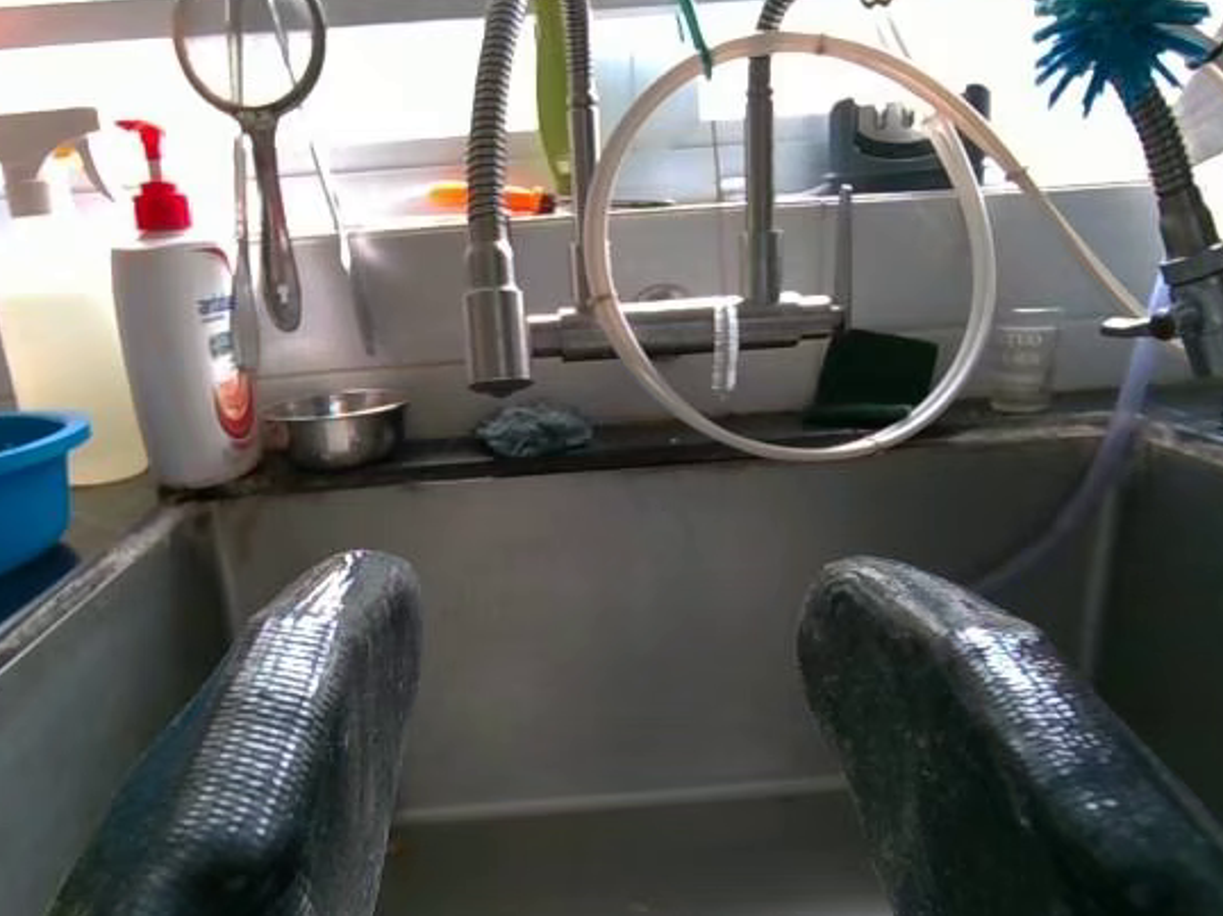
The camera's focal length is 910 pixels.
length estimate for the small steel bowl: 81 mm
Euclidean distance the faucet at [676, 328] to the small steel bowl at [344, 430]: 197 mm
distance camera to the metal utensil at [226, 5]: 512 mm
